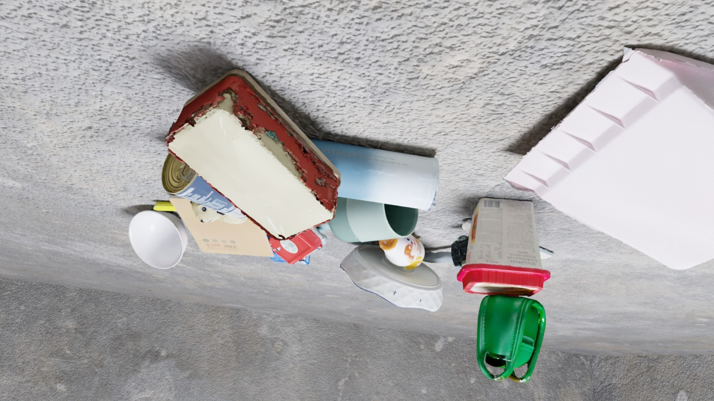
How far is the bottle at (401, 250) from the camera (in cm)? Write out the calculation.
Edge pixels: (380, 247), (424, 247)
True size ~ 8.0 cm
Size in pixels = 424 - 380 = 44 px
Focal length ~ 510 px
Distance = focal length * true size / size in pixels = 510 * 8.0 / 44 = 92.7 cm
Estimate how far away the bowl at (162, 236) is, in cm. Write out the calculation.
Edge pixels: (128, 238), (188, 238)
True size ~ 11.3 cm
Size in pixels = 188 - 128 = 60 px
Distance = focal length * true size / size in pixels = 510 * 11.3 / 60 = 96.0 cm
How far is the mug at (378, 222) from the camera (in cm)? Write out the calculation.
Edge pixels: (331, 219), (413, 231)
True size ~ 11.5 cm
Size in pixels = sqrt((413 - 331)**2 + (231 - 219)**2) = 83 px
Distance = focal length * true size / size in pixels = 510 * 11.5 / 83 = 70.7 cm
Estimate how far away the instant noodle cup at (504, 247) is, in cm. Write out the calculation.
Edge pixels: (503, 198), (503, 294)
True size ~ 13.8 cm
Size in pixels = 294 - 198 = 96 px
Distance = focal length * true size / size in pixels = 510 * 13.8 / 96 = 73.3 cm
